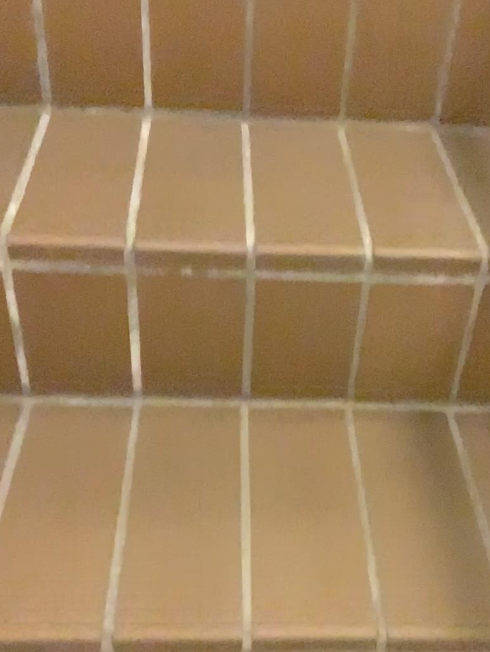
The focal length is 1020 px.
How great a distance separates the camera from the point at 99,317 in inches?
36.7

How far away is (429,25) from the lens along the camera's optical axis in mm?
1064

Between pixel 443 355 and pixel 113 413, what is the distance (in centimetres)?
32

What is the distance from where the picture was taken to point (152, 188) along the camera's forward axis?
3.24 feet

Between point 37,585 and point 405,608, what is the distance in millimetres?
290

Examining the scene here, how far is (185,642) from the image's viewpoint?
754mm

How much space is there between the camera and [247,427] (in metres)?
0.97

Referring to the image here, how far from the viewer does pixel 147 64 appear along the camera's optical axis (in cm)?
109

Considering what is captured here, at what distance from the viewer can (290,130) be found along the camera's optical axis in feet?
3.65

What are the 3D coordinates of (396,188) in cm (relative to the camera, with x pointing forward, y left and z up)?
(101, -15, 14)

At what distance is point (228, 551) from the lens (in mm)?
830

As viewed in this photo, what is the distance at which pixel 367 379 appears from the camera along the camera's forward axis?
3.27ft

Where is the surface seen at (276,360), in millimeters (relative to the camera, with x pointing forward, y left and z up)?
(971, -30, -33)

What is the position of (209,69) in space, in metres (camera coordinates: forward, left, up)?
(1.09, 0.04, 0.27)
